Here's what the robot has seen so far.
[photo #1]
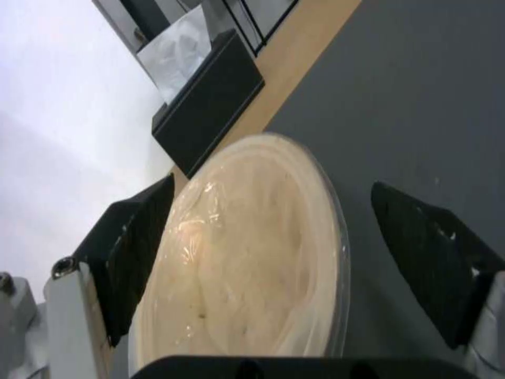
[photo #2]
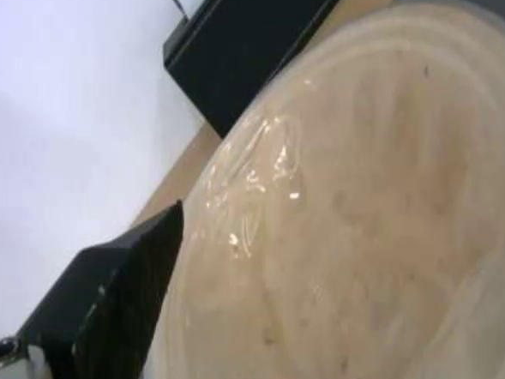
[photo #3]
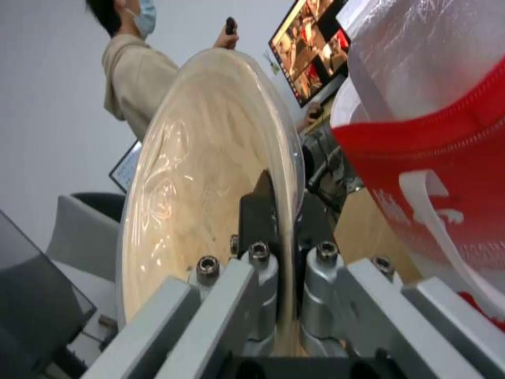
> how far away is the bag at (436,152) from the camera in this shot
The depth is 17.4 cm.
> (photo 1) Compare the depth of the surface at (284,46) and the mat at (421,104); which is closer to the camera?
The mat at (421,104) is in front.
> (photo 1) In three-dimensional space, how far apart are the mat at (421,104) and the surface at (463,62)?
It comes to 3.9 cm.
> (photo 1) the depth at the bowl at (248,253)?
I'd say 20.9 cm.
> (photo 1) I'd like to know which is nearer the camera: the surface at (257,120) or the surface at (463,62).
The surface at (463,62) is nearer the lens.
